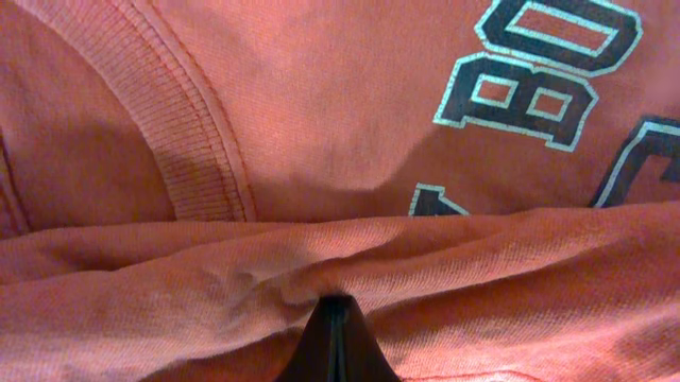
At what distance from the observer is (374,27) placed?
0.09m

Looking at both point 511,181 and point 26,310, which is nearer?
point 26,310

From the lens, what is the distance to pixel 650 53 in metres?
0.10

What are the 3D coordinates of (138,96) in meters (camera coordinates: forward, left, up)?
(0.083, 0.049, 0.023)

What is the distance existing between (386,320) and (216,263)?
0.05 metres

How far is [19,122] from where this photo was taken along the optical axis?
0.08 meters

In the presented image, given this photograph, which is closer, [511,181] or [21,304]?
[21,304]

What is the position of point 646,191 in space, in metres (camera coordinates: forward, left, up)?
(0.107, -0.096, 0.000)

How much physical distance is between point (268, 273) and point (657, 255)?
0.10m

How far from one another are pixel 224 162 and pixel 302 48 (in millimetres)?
35

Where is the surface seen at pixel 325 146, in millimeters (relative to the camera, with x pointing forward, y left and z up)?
(92, 4, 12)

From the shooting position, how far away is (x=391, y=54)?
0.09 metres

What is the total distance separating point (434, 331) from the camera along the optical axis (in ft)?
0.31

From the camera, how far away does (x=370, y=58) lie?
0.295ft

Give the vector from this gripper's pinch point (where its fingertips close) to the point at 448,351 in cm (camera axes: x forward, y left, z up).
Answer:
(0.0, -3.2, -1.1)

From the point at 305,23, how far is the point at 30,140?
0.07 m

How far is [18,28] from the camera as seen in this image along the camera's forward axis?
78 millimetres

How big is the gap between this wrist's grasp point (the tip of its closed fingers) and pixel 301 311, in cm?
1.0

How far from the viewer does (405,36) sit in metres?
0.09

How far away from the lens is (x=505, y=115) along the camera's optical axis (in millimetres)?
97

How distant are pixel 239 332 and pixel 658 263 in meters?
0.11

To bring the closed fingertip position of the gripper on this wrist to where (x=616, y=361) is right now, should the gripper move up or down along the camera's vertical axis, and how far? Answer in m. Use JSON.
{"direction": "down", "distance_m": 0.019}

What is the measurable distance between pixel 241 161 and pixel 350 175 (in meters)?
0.03

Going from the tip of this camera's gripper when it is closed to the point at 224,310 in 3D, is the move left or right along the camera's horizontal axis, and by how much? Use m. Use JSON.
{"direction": "left", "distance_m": 0.028}
